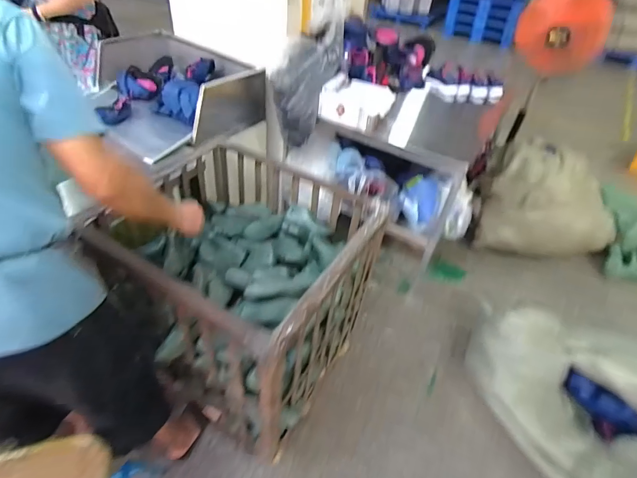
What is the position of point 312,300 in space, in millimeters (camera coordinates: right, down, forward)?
(-14, 140, 859)

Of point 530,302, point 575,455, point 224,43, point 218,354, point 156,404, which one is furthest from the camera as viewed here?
point 530,302

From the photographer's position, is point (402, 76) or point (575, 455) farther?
point (402, 76)

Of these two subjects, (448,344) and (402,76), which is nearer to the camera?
(448,344)

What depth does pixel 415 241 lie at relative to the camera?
1.80m

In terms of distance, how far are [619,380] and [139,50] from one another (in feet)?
7.99

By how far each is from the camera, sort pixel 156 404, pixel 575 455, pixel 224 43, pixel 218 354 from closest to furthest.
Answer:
pixel 218 354, pixel 156 404, pixel 575 455, pixel 224 43

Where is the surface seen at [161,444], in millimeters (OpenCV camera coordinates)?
(-545, 713, 1281)

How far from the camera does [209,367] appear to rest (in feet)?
3.31

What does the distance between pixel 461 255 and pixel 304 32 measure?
4.736 ft

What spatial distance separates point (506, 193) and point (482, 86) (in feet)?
1.90

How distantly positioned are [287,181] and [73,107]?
0.74 m

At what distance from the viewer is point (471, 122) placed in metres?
2.67

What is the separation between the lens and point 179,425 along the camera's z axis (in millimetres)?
1324

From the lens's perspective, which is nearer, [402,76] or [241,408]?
[241,408]

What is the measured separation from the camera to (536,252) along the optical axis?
2101 millimetres

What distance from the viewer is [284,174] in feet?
4.32

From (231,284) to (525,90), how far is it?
2274mm

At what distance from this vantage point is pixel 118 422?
0.96 meters

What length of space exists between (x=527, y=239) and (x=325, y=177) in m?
1.20

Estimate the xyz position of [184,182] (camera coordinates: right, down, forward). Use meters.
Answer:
(-0.481, -0.203, 1.326)

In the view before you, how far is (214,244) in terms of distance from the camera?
1.34 m

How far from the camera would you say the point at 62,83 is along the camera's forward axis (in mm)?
631
